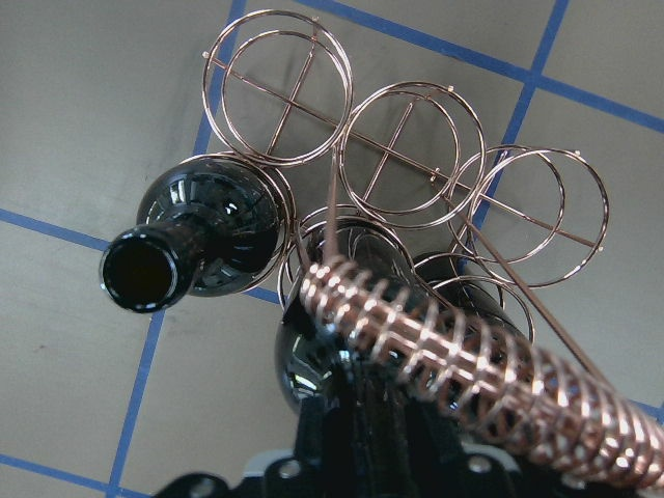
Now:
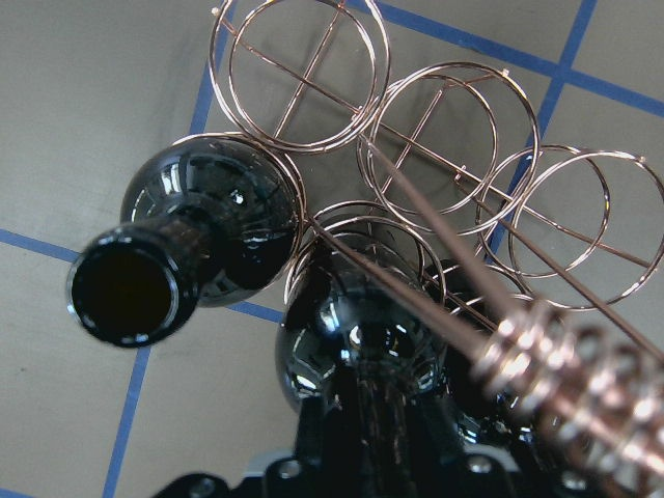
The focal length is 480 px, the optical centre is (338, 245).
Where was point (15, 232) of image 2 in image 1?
[38, 219]
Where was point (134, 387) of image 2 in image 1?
[144, 363]
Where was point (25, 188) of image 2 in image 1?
[49, 179]
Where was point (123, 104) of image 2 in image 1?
[140, 104]
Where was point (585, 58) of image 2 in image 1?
[554, 65]
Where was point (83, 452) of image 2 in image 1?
[96, 424]
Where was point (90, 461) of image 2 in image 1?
[103, 432]
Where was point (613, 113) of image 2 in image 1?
[580, 115]
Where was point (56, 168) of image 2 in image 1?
[78, 161]
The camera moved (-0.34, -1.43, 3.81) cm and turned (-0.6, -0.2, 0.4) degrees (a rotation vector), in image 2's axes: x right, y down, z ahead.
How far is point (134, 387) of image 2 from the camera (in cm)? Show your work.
Same point in image 1: (144, 363)
Lens distortion: small
Corrected for the turn = (144, 363) rotated by (0.6, 0.2, -0.4) degrees = (147, 359)
Parallax in y = 359 - 387 = -28 px
Pixels from centre = 359 - 245 = 114 px
Depth = (focal length × move down - pixels from centre × move ahead) / parallax = (480 × (-1.43) - 114 × 3.81) / (-28) = (-686.4 - 434.34) / (-28) = -1120.74 / (-28) = 40.0 cm
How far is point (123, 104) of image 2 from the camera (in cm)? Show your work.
Same point in image 1: (140, 104)
Lens distortion: small
Corrected for the turn = (140, 104) rotated by (0.6, 0.2, -0.4) degrees = (140, 100)
Parallax in x = 140 - 123 = 17 px
Pixels from centre = 140 - 338 = -198 px
Depth = (focal length × move right - pixels from centre × move ahead) / parallax = (480 × (-0.34) - (-198) × 3.81) / 17 = (-163.2 - (-754.38)) / 17 = 591.18 / 17 = 34.8 cm
